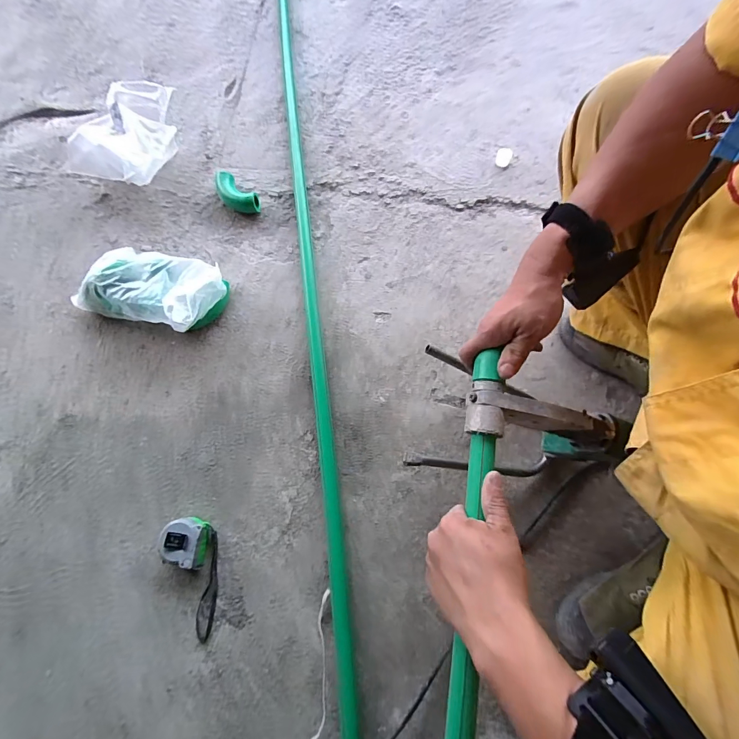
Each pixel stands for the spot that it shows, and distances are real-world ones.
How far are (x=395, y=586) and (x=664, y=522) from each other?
1.184ft

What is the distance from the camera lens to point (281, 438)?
0.595 metres

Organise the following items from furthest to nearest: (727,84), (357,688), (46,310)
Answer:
(46,310) > (357,688) > (727,84)

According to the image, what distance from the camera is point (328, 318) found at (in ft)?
2.132

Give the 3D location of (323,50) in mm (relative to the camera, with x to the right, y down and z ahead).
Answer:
(-106, -738, 838)

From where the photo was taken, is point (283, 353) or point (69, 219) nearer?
point (283, 353)

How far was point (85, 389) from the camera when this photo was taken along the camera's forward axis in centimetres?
62.0

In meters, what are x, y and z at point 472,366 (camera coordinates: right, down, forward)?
(0.115, -0.003, 0.404)

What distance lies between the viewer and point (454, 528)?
33.3cm

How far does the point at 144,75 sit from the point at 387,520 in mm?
1100

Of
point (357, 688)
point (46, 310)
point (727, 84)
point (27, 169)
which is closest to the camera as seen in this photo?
point (727, 84)

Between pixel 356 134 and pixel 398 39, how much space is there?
29.4cm

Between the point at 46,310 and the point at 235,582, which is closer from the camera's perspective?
the point at 235,582

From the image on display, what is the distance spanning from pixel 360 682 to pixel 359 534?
0.617 feet

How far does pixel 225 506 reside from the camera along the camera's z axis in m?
0.567

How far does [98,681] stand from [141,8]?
1.397m

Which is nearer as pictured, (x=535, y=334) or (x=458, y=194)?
(x=535, y=334)

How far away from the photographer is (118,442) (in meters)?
0.598

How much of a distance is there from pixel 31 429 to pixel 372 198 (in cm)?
72.1

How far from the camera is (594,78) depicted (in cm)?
76.8

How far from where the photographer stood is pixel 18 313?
662mm

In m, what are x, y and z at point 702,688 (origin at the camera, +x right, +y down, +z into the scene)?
(0.239, 0.229, 0.260)

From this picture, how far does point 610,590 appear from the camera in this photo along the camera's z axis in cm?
47.9
